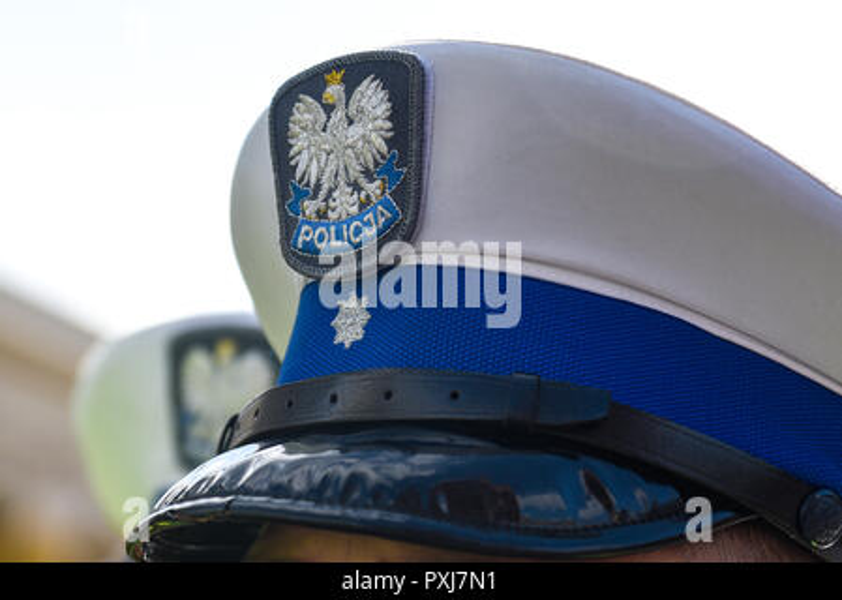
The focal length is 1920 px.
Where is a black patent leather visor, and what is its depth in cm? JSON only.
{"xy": [421, 494], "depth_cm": 54.8}
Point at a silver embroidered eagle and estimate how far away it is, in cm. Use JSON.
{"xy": [340, 147], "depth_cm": 62.6}
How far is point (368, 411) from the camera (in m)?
0.578
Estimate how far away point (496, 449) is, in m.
0.558
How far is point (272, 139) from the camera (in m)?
0.654
